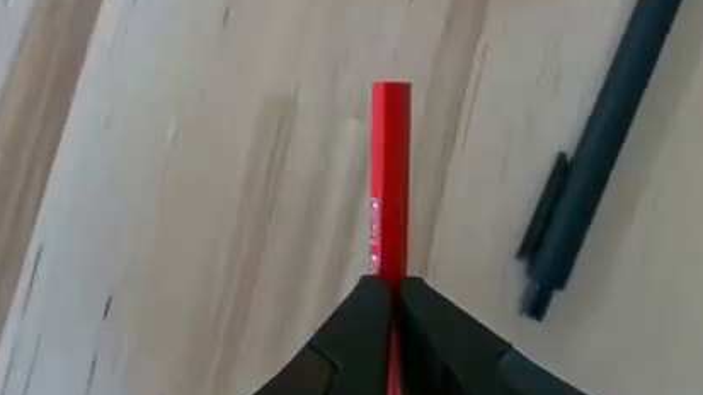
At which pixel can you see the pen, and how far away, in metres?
(625, 85), 0.151 metres

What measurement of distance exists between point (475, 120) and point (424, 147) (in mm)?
16

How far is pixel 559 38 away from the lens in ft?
0.50

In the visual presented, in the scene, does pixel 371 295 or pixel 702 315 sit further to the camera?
pixel 702 315

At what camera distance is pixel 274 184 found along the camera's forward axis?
14.7cm

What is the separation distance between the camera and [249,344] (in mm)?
143

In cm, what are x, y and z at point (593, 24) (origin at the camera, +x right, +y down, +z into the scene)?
(6.7, -4.8, 15.4)

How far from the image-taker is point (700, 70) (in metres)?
0.15

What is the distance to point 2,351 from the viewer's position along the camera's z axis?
140 millimetres

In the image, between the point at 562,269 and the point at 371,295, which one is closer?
the point at 371,295

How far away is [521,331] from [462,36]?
0.08 m

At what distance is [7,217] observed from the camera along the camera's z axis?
0.470 ft

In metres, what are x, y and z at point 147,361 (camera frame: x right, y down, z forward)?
(-0.053, 0.043, 0.141)

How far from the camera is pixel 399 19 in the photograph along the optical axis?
15.2 centimetres

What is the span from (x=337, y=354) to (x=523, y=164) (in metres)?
0.10

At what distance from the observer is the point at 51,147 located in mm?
145

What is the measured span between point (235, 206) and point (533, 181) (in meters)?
0.08
